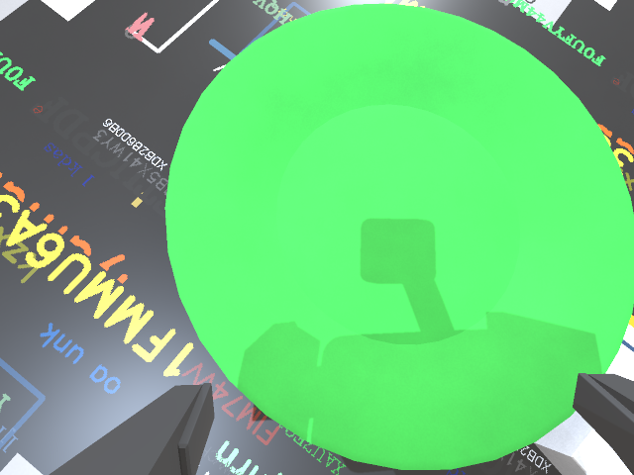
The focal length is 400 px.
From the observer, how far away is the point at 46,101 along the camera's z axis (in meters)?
0.200

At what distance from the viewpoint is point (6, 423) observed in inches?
6.44

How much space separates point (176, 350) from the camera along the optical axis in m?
0.178

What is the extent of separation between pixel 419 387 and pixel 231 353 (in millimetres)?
83

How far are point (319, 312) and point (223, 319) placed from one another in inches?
1.76

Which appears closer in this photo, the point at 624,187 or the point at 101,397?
the point at 101,397

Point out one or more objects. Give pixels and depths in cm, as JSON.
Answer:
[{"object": "plate", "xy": [400, 236], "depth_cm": 20.0}, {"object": "cube", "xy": [580, 449], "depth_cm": 16.3}]

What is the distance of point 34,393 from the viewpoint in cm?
16.7

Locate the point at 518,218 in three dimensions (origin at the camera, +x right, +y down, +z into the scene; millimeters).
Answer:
(106, -10, 210)

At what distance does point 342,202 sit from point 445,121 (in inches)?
3.01

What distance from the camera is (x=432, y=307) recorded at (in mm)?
192

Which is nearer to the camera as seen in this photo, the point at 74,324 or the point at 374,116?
the point at 74,324

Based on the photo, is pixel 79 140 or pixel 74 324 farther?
pixel 79 140

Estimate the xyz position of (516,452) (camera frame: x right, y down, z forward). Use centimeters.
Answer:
(9.2, 9.9, 18.4)

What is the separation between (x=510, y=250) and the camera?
0.671ft

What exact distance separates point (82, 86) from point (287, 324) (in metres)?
0.160

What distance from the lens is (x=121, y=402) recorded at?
0.559ft

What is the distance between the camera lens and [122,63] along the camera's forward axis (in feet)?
0.688
